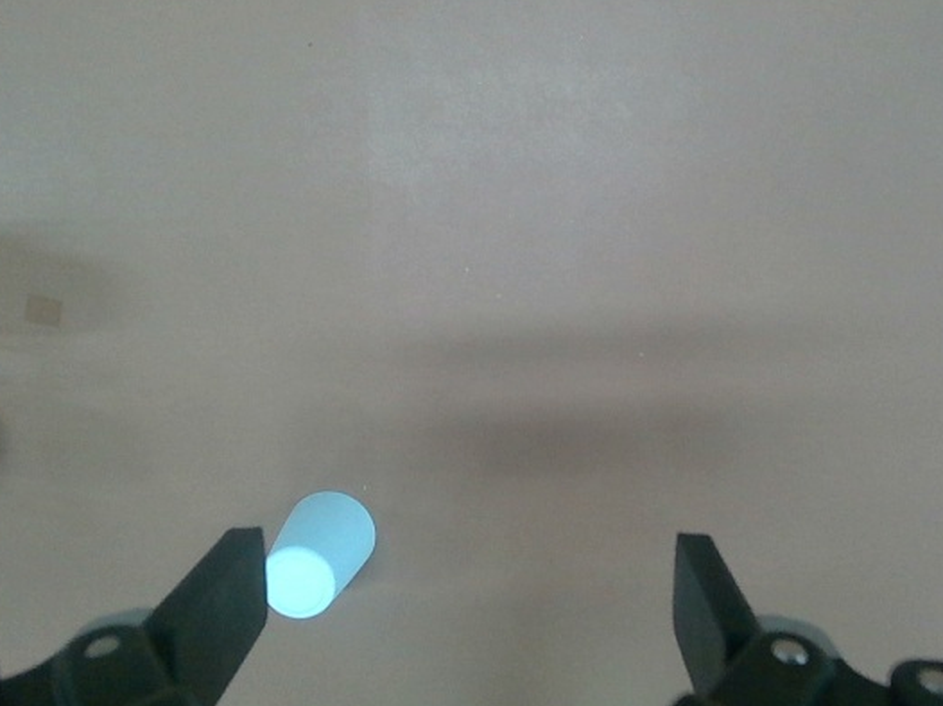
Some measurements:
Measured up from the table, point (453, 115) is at 0.0 centimetres.
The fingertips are 39.6 centimetres off the table.
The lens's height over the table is 55.0 centimetres.
